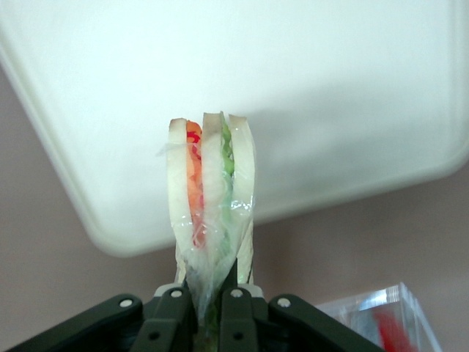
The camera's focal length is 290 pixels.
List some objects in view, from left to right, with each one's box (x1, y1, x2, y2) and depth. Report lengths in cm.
1. white plastic tray: [0, 0, 469, 256], 25.7 cm
2. clear plastic container: [317, 283, 442, 352], 31.4 cm

